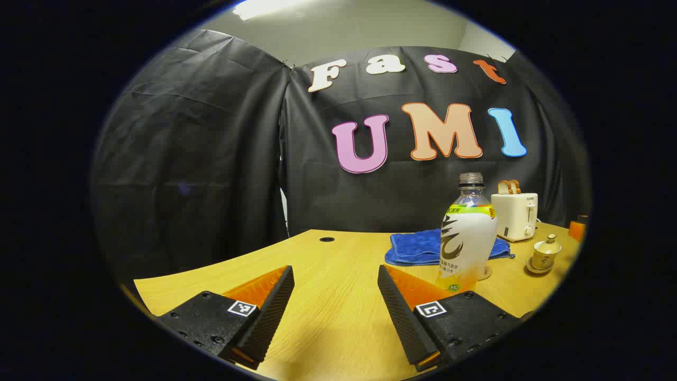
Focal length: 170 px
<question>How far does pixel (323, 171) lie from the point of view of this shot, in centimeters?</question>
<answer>About 90.3 cm.</answer>
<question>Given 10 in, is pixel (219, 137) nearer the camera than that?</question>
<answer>No.</answer>
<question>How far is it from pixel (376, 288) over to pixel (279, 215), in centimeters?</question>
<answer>About 73.6 cm.</answer>
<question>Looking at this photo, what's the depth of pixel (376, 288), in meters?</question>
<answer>About 0.251 m.</answer>
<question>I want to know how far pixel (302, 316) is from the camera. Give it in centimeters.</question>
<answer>About 17.5 cm.</answer>
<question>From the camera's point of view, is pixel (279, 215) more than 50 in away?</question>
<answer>No.</answer>
